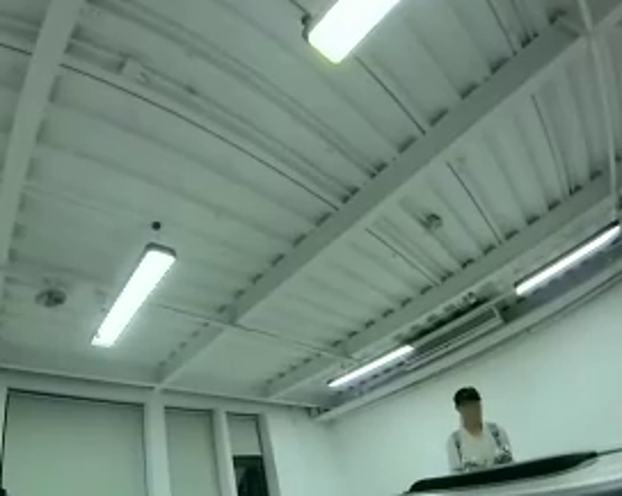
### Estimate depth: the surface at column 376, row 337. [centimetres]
386.0 cm.

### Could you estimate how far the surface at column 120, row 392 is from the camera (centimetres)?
317.6 cm.

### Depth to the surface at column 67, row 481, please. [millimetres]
2196 mm.

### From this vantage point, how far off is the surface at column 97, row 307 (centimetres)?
245.0 cm.

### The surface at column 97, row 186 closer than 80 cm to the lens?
No.

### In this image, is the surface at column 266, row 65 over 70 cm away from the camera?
Yes.

